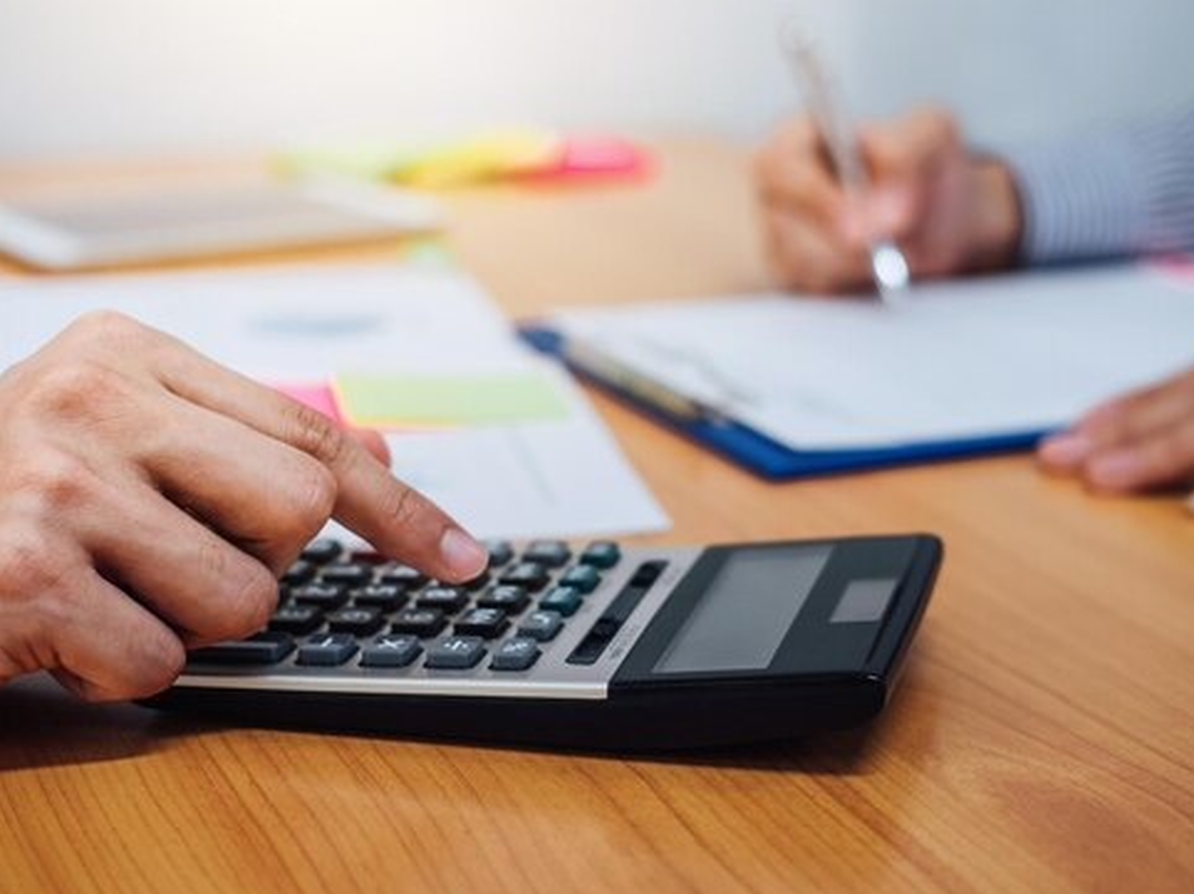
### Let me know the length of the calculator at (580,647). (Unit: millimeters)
Approximately 192 mm

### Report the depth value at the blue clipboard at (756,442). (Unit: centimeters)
Approximately 90.0 cm

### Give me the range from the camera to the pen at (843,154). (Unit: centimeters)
Approximately 112.0 cm

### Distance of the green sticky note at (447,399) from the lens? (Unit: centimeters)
Approximately 92.3 cm

